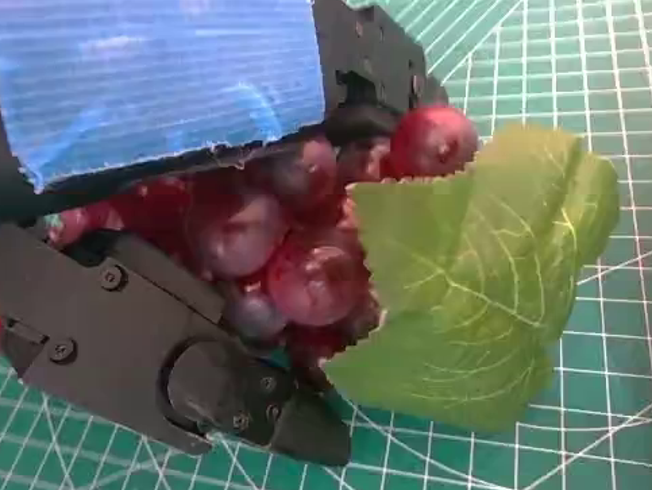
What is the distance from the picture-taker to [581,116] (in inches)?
7.20

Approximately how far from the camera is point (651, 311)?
136mm

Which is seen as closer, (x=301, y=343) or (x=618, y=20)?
(x=301, y=343)

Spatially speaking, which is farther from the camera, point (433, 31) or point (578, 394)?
point (433, 31)

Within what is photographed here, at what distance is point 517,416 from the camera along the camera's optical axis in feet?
0.39

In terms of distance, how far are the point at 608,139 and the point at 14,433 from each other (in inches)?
8.49

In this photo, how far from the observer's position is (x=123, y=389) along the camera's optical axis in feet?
0.28

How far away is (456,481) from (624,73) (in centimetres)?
15.5

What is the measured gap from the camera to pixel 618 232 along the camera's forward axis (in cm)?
15.2

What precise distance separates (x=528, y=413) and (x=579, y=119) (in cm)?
10.7

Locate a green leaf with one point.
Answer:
(475,280)

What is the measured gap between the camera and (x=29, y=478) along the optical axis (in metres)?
0.16

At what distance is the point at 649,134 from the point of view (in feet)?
0.56

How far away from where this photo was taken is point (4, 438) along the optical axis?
0.17 m

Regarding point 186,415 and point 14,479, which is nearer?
point 186,415

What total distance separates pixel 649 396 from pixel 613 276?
0.111 ft

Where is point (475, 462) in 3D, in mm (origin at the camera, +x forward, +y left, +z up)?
(126, -36, -52)

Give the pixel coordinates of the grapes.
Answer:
(284, 251)

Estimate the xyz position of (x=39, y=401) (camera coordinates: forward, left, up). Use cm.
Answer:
(17.3, 9.4, -5.2)
